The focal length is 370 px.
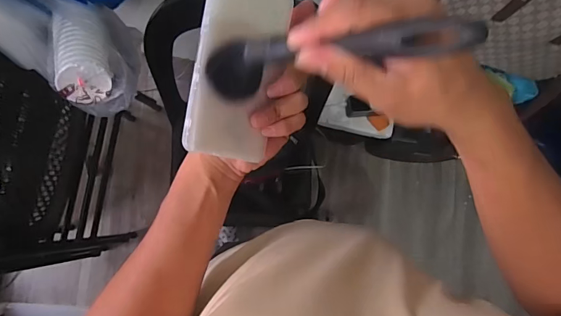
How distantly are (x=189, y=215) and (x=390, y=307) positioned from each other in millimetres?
203

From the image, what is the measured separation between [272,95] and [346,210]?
3.840 ft

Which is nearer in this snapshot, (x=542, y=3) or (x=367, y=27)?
(x=367, y=27)

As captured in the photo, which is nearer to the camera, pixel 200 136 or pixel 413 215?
pixel 200 136

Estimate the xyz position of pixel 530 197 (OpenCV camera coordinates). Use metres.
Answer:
(0.189, 0.030, 0.279)

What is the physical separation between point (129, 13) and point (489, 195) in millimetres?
945

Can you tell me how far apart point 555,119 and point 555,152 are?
0.366ft

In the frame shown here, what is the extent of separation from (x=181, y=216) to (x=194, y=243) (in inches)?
1.13

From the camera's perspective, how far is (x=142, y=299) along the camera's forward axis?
345 millimetres

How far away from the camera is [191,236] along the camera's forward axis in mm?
358

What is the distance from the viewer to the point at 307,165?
101.4 cm

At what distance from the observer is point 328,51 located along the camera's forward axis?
0.804 ft

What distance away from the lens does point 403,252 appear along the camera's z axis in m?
1.447

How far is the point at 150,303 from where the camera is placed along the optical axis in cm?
34.1

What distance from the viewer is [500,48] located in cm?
73.9

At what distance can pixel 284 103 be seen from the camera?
0.354 meters

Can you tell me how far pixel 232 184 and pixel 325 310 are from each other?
0.551 ft

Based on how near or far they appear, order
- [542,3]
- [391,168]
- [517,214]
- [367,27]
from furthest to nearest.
[391,168] → [542,3] → [517,214] → [367,27]

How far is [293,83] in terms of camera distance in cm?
35.1

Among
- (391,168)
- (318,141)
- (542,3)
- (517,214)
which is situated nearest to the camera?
(517,214)

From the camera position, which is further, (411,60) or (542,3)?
(542,3)

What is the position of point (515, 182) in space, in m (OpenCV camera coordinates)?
(0.178, 0.019, 0.279)

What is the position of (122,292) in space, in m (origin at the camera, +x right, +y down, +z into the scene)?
(-0.148, 0.127, 0.351)
